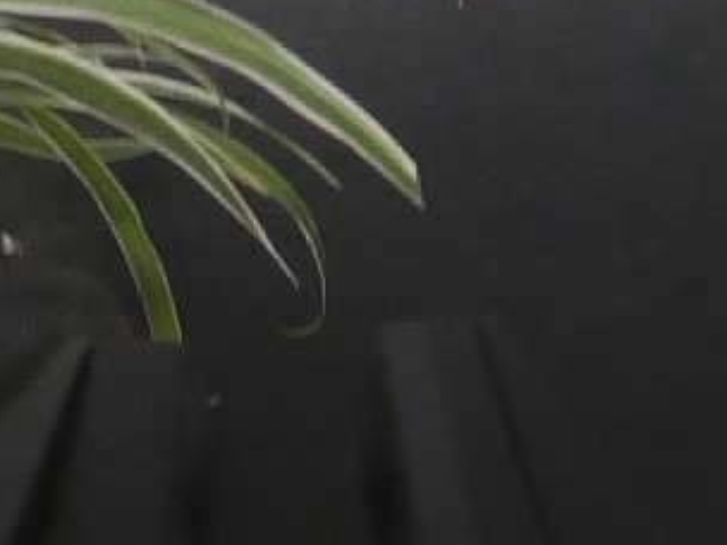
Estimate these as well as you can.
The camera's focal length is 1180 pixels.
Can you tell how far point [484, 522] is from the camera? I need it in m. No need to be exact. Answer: 0.09
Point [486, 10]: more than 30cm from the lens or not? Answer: yes
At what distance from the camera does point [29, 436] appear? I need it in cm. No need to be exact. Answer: 9
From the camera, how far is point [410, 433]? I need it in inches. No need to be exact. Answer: 4
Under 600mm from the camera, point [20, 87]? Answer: yes
